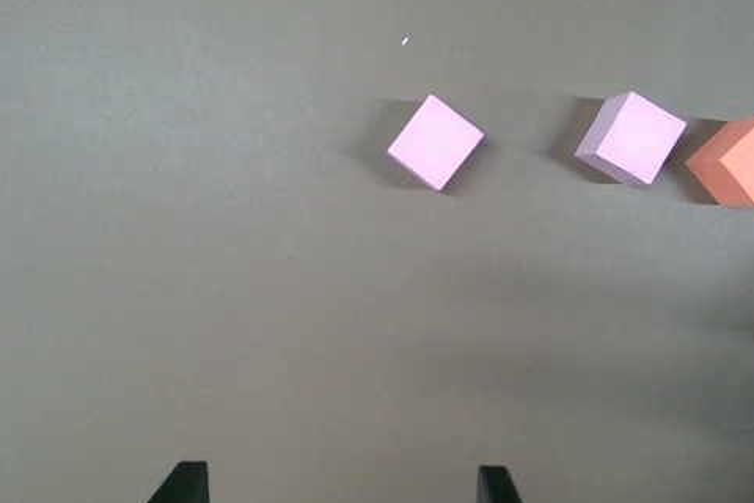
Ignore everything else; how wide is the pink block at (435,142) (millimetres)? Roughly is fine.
59

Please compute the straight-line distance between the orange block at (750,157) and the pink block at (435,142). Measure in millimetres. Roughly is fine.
288

